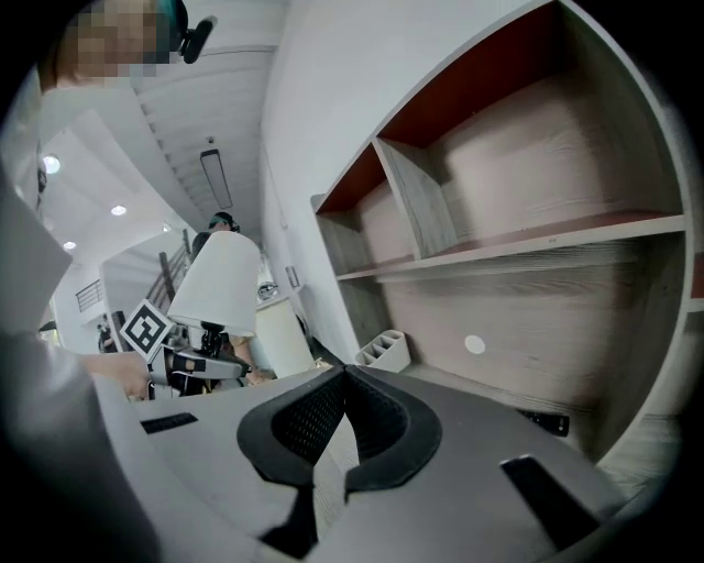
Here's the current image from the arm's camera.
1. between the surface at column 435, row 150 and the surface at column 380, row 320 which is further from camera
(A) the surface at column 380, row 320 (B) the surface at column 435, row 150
A
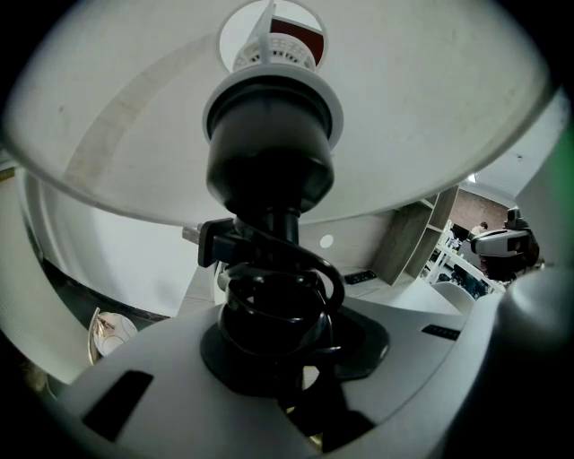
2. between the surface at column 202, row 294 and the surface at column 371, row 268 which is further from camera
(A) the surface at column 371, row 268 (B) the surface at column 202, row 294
A
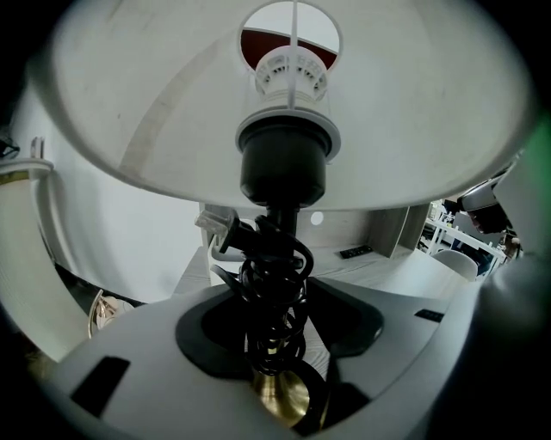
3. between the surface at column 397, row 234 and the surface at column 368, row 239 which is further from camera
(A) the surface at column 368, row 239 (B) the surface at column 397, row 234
A
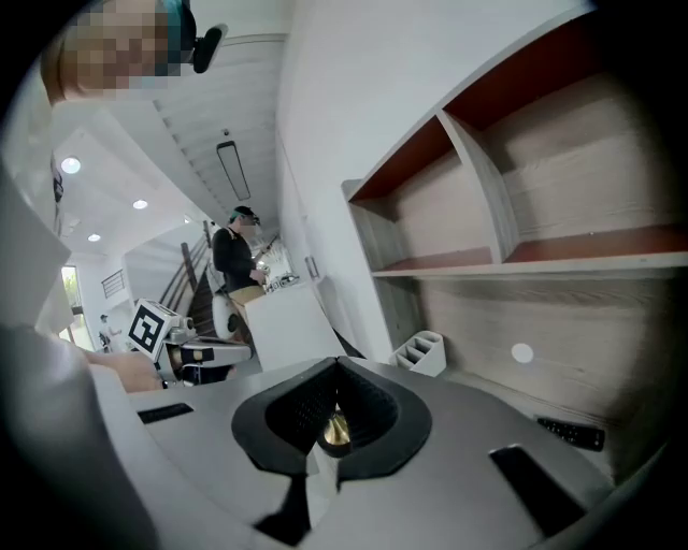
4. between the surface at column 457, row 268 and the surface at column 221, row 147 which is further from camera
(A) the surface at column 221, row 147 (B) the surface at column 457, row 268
A
